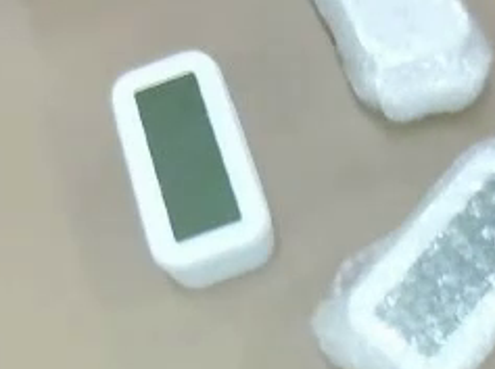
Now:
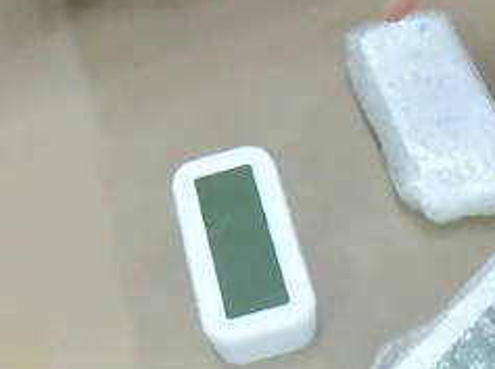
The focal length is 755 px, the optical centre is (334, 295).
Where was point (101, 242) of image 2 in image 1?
[44, 167]
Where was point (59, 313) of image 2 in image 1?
[5, 247]
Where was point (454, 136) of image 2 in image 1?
[413, 28]
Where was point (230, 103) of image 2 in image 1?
[173, 6]
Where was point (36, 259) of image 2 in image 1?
out of view
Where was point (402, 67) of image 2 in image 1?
out of view
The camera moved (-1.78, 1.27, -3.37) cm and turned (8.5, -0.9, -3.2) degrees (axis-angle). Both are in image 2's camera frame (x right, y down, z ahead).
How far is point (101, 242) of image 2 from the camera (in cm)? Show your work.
In image 1: (44, 167)
Lens distortion: too large to triangulate
Depth by eye ≈ 52.7 cm
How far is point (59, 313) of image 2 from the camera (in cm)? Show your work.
In image 1: (5, 247)
Lens distortion: too large to triangulate
Depth by eye ≈ 50.5 cm
